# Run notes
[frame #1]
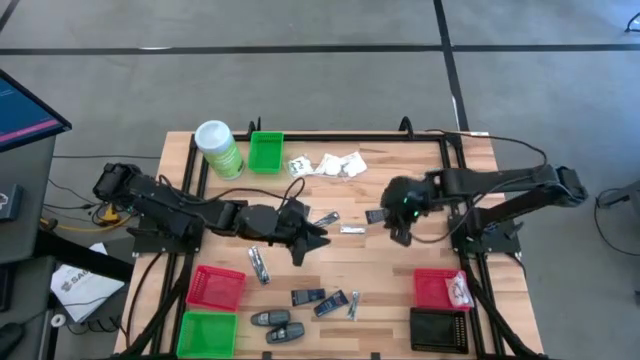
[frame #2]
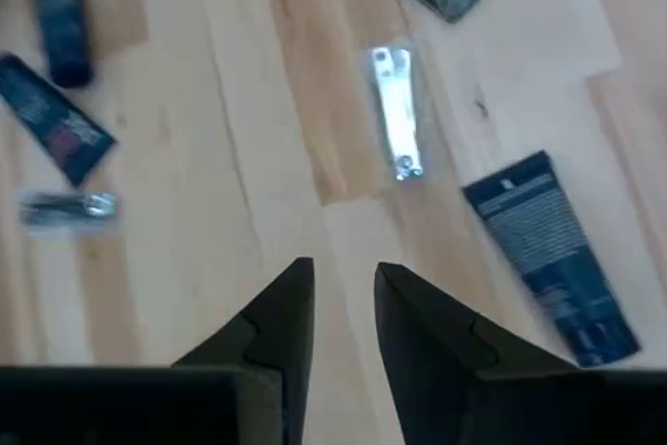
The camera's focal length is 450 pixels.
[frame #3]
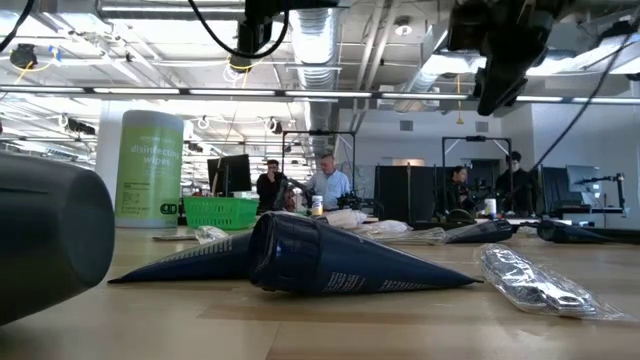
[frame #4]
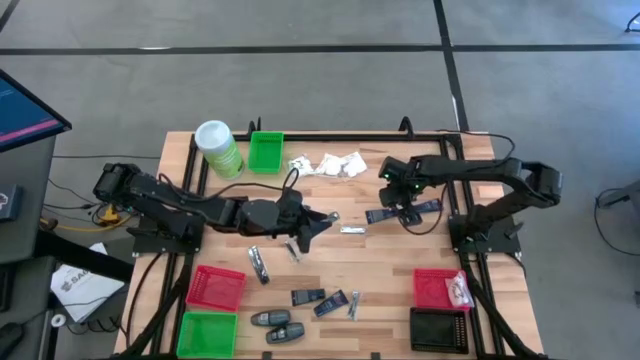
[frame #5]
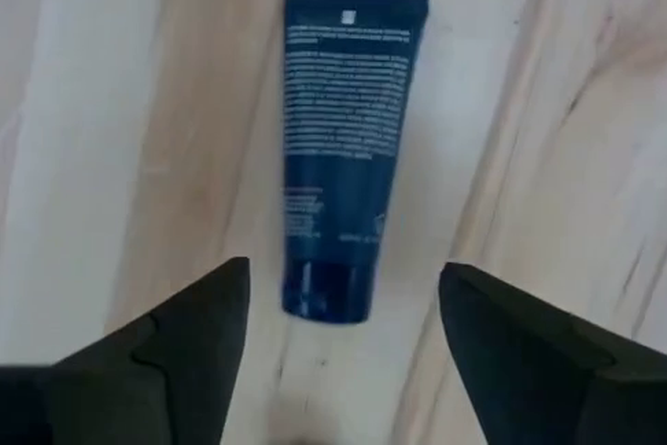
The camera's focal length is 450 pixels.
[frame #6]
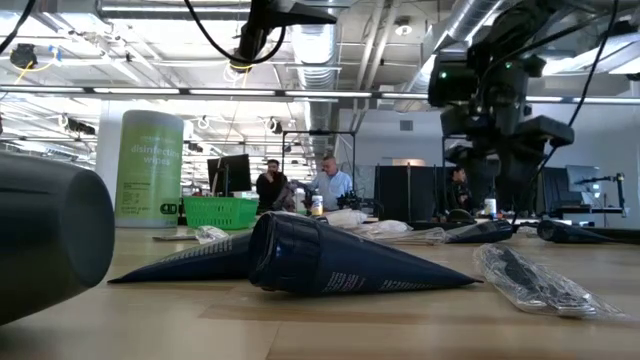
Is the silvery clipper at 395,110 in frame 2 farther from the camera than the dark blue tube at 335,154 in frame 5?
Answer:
Yes.
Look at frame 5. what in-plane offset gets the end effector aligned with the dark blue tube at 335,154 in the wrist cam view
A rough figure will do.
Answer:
1 mm left / 22 mm up.
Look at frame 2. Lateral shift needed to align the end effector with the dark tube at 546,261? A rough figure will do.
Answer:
106 mm right.
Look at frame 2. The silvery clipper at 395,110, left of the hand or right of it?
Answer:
Right.
